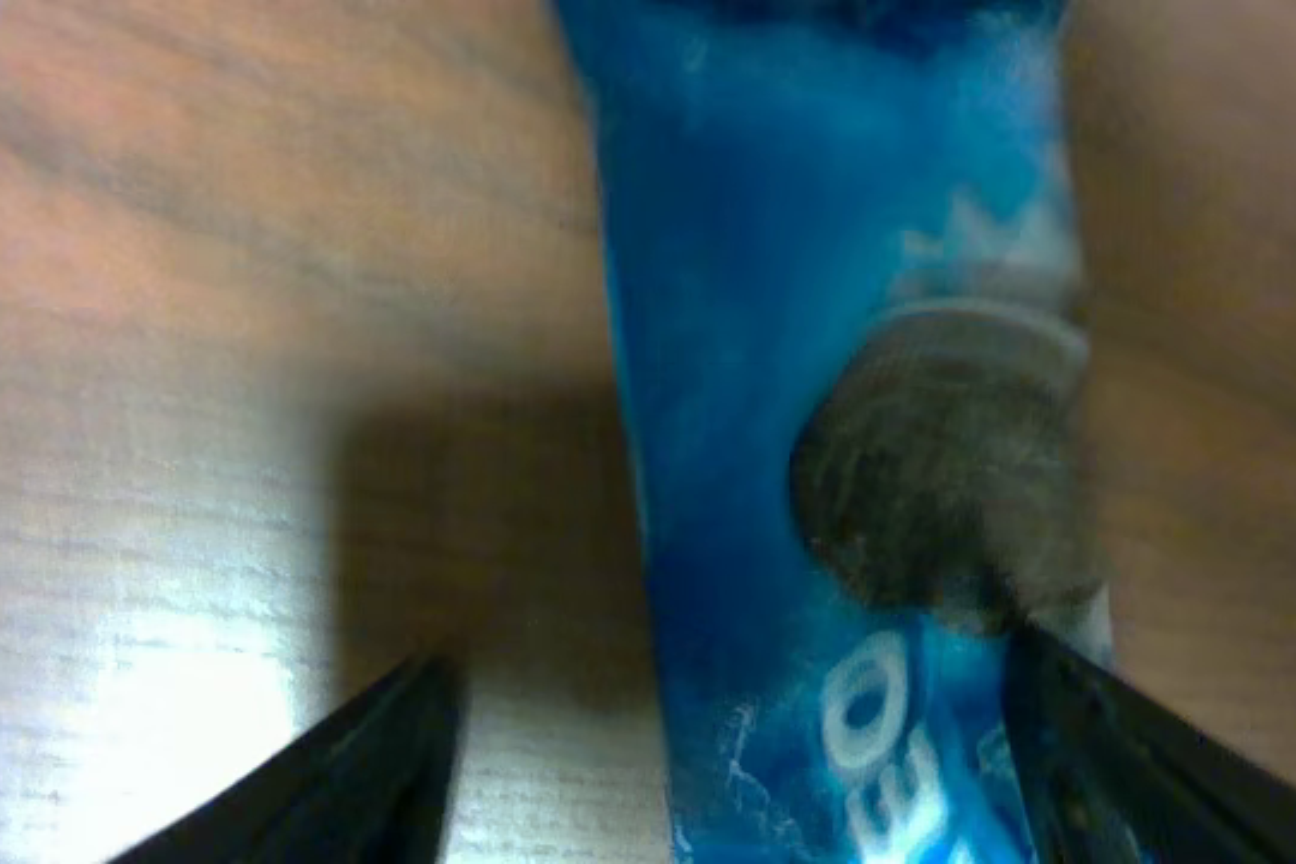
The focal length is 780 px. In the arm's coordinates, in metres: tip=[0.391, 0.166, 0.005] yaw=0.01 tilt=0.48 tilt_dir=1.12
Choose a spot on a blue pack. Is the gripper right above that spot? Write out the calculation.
Blue pack: at (834, 157)
Where the gripper would land: (702, 712)
Error right in the picture ≈ 0.014 m
Error up in the picture ≈ 0.068 m
Picture right, in the arm's axes = (cos(yaw), sin(yaw)) = (cos(0.01), sin(0.01)) = (1.000, 0.010)
Picture up, in the arm's axes = (-sin(yaw), cos(yaw)) = (-0.010, 1.000)
Move = error right · picture right + error up · picture up = 0.014 · (1.000, 0.010) + 0.068 · (-0.010, 1.000) = (0.013, 0.068) m
Target = tip + move = (0.391, 0.166) + (0.013, 0.068) = (0.404, 0.234) m
Distance to move = √(0.013² + 0.068²) = 0.069 m
Lined up (within 0.02 m)? 0.069 ≥ 0.02, so no
